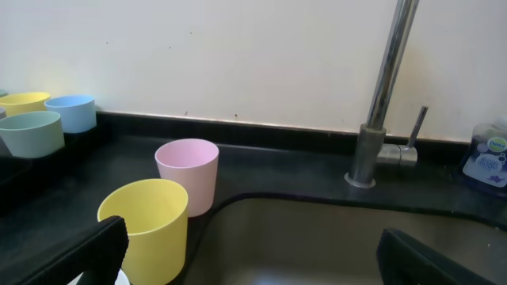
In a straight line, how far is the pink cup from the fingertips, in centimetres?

around 20.5 cm

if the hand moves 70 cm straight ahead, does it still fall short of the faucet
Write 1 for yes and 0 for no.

0

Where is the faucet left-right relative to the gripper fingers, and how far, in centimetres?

right by 17.4 cm

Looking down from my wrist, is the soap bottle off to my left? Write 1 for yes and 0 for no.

0

